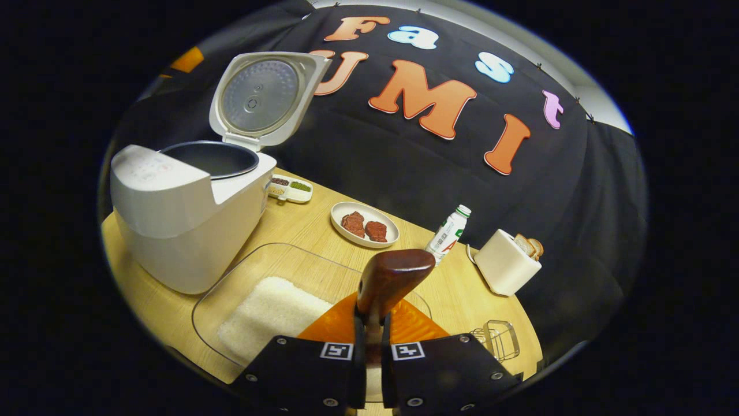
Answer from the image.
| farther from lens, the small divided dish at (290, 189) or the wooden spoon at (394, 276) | the small divided dish |
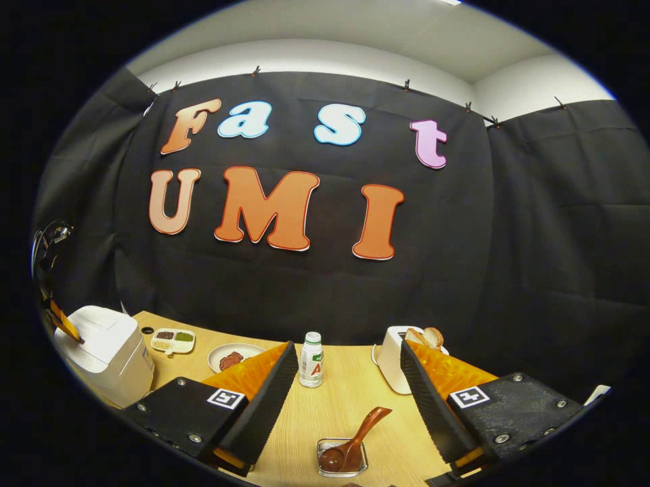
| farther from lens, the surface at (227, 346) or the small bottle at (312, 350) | the surface at (227, 346) |
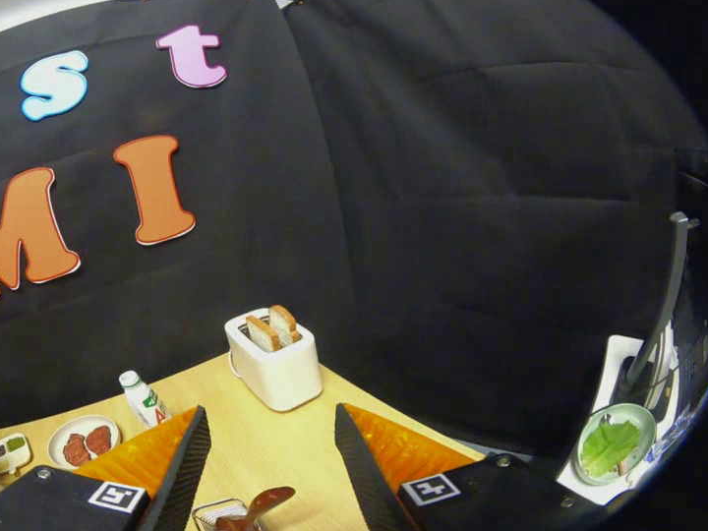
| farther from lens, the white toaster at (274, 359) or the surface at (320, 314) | the surface at (320, 314) |
